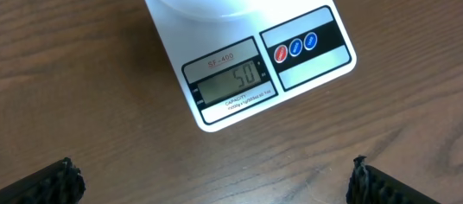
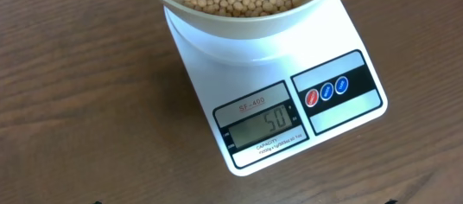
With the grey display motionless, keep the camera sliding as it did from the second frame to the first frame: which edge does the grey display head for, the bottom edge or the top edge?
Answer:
the top edge
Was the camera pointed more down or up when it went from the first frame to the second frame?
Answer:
up
